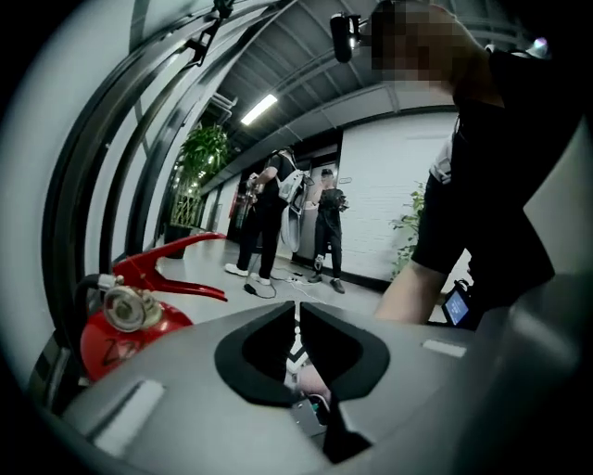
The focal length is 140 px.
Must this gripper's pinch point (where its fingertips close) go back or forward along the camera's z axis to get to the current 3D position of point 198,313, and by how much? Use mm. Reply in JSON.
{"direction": "forward", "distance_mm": 540}

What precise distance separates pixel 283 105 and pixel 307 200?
236.6 cm

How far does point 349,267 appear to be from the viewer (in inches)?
91.45

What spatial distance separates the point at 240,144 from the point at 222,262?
161.39 inches

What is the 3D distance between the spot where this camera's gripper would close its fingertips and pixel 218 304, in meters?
0.973

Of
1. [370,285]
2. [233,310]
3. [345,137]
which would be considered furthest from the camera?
[345,137]

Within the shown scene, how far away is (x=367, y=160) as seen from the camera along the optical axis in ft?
7.681

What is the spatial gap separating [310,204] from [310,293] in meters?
2.391

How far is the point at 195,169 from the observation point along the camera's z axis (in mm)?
1432

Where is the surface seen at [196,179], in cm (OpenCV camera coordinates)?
(-127.0, -71.6, 150.3)

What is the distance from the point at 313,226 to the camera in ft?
10.473

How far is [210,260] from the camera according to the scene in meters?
1.876

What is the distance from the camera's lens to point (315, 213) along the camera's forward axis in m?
3.224

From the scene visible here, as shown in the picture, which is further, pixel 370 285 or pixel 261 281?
pixel 370 285

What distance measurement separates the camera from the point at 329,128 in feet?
8.604

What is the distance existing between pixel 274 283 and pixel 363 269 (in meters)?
1.507

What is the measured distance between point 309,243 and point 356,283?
139.4cm

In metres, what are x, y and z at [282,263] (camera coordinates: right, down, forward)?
(-0.279, 0.571, 2.807)

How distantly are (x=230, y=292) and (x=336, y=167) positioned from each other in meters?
2.976

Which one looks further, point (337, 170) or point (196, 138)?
point (337, 170)

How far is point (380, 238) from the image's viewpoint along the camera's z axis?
205.6cm

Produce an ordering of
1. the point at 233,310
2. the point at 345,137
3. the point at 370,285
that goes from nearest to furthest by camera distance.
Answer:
the point at 233,310 → the point at 370,285 → the point at 345,137

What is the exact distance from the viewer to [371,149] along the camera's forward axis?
2304 mm

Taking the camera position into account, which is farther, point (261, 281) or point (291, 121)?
point (291, 121)

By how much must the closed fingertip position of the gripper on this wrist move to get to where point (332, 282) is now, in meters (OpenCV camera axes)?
(0.481, 0.583, 1.674)

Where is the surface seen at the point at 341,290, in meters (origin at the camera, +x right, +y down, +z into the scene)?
(0.566, 0.691, 1.614)

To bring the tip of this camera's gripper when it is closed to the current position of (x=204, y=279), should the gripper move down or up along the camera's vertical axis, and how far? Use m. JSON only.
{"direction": "down", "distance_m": 0.366}
